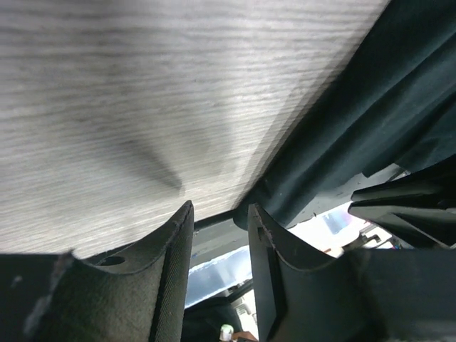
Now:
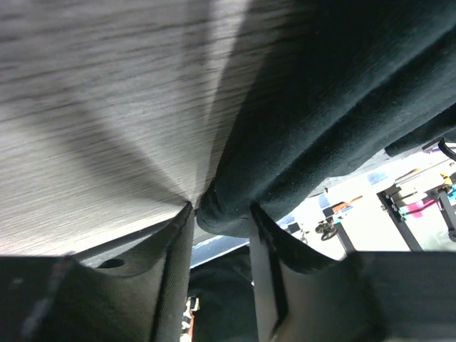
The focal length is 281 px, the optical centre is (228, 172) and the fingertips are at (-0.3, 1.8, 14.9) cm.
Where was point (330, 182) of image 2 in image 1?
[319, 206]
